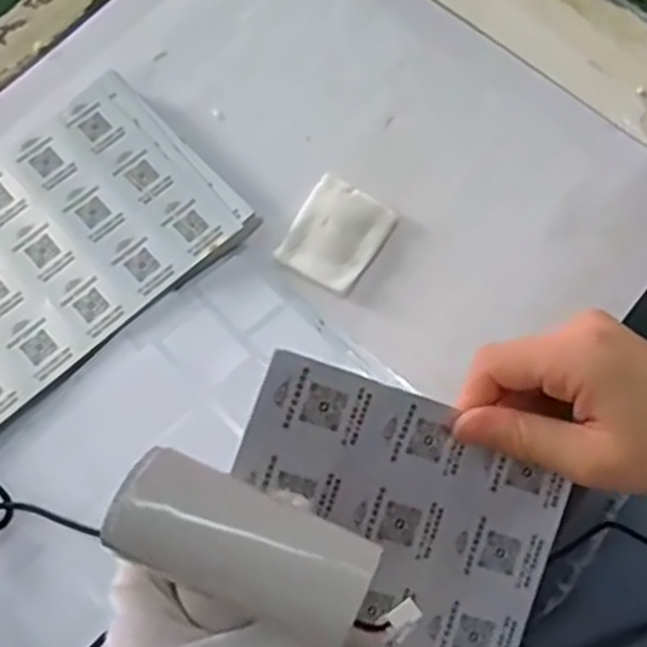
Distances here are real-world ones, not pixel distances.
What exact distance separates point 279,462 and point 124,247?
8.01 inches

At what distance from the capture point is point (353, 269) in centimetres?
43.7

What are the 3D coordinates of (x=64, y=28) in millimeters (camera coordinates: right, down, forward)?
(-160, -186, 511)

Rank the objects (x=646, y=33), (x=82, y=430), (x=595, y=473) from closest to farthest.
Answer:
(x=595, y=473) < (x=82, y=430) < (x=646, y=33)

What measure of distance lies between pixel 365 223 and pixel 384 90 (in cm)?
9.5

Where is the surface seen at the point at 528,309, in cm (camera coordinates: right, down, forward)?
(11.8, -0.8, 43.0)

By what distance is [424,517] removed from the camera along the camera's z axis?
299mm

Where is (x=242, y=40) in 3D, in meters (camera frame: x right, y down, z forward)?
(-0.049, -0.180, 0.501)

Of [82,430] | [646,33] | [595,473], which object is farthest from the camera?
[646,33]

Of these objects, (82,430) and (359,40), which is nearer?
(82,430)

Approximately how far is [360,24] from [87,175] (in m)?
0.193

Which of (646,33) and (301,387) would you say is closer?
(301,387)

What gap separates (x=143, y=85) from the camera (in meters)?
0.490

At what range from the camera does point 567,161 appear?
446mm

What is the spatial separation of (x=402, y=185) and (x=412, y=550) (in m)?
0.236

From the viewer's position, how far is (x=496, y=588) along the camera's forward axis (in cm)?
30.4

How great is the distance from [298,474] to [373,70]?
0.292m

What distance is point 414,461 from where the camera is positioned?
299 millimetres

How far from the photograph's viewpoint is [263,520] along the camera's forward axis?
0.757 feet

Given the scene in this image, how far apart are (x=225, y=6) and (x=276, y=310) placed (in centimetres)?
21.3

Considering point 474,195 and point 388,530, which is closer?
point 388,530

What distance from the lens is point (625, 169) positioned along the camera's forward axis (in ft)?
1.458

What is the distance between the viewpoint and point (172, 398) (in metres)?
0.417
